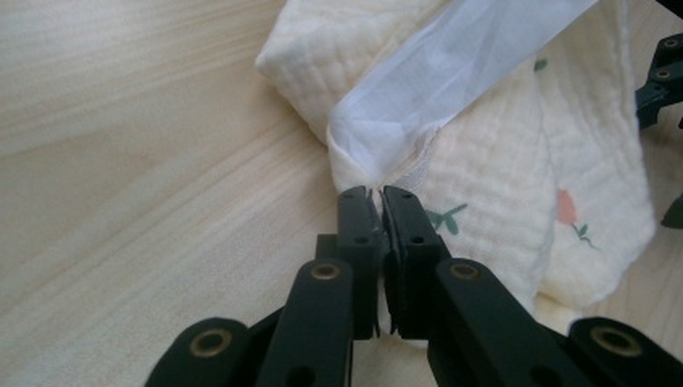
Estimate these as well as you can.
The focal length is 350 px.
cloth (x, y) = x=484, y=186
